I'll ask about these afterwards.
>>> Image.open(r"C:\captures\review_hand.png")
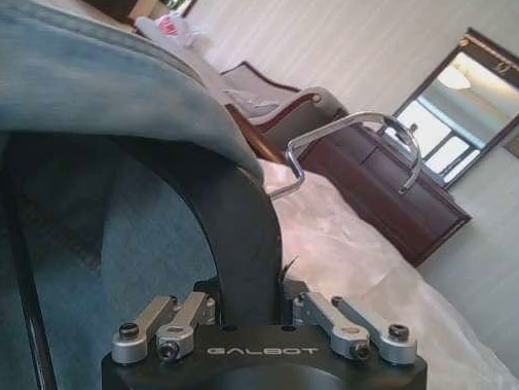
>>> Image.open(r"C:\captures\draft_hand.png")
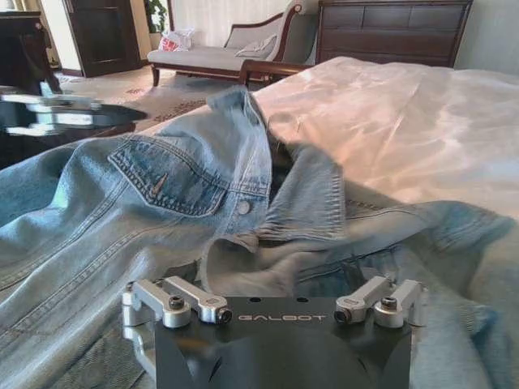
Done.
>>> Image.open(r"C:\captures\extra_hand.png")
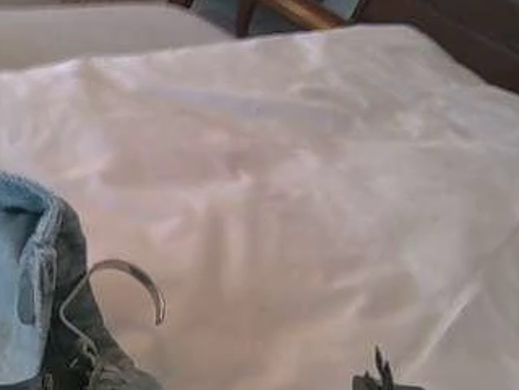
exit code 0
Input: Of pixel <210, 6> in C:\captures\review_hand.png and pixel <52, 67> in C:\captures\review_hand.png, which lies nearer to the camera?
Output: That's pixel <52, 67> in C:\captures\review_hand.png.
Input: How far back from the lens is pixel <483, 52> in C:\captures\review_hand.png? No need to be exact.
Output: Its depth is about 3.0 meters.
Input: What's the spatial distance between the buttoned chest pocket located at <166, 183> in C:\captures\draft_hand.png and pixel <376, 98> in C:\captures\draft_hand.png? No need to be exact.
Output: About 0.7 meters.
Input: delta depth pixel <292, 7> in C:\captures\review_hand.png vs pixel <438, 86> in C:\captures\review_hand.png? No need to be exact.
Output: Estimated 0.6 meters.
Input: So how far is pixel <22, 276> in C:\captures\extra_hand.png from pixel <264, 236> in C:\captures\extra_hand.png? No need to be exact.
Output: About 0.3 meters.
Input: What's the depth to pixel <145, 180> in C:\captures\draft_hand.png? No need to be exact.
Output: Roughly 0.4 meters from the viewpoint.
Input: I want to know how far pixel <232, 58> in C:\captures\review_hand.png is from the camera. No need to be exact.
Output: I'd estimate 4.0 meters.
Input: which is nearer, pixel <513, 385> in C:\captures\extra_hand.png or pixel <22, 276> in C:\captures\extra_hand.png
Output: Pixel <22, 276> in C:\captures\extra_hand.png, I think.
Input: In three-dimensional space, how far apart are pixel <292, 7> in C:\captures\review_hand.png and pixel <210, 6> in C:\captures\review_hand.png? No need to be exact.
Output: Estimated: 0.9 meters.
